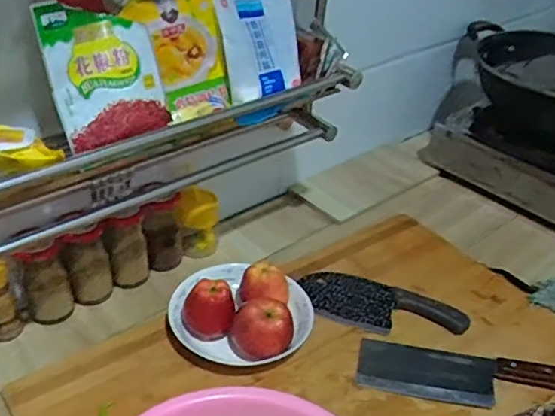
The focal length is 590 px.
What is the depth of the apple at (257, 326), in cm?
73.2
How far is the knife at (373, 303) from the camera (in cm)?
82.4
